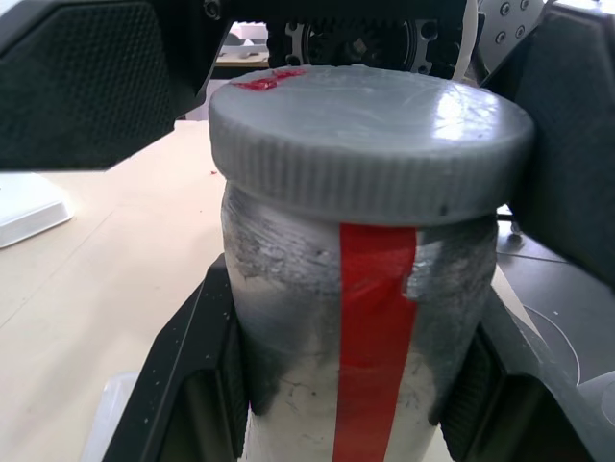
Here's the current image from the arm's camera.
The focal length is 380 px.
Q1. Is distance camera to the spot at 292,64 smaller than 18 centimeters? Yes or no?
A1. yes

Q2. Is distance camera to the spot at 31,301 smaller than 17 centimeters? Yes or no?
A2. no

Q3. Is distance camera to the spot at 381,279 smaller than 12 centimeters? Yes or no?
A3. yes

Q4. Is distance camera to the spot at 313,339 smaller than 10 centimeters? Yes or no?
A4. yes

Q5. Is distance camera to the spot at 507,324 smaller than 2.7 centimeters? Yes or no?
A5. no

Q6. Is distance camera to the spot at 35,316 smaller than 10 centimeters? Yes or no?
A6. no

